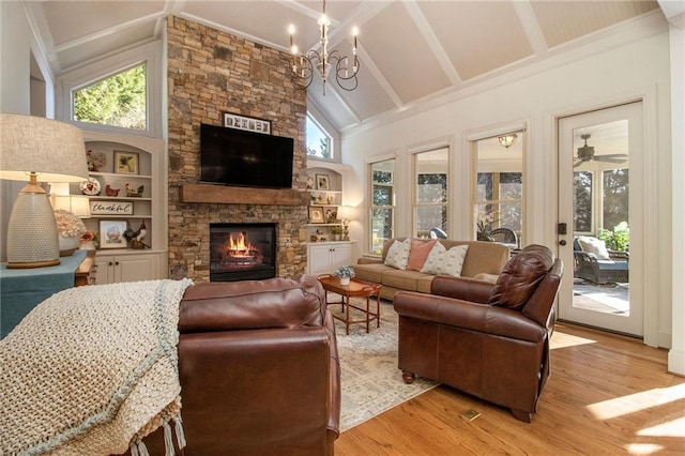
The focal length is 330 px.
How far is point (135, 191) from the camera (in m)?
4.566
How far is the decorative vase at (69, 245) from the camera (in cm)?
224.0
